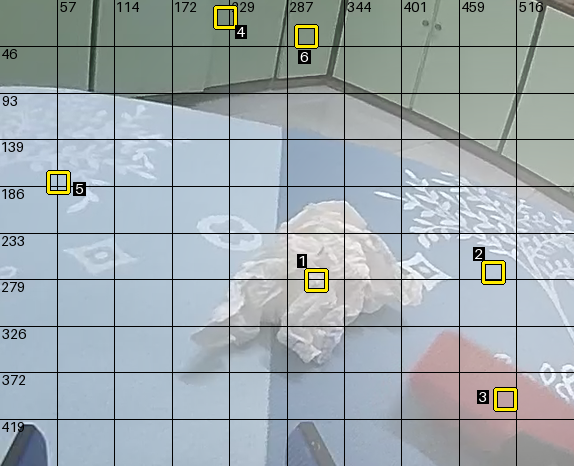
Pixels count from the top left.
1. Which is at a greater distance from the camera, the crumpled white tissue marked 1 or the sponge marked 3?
the crumpled white tissue
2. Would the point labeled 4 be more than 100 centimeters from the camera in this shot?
yes
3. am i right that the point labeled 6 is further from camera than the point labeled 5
yes
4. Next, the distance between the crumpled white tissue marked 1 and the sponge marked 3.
8.2 centimeters
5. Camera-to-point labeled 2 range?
30.1 centimeters
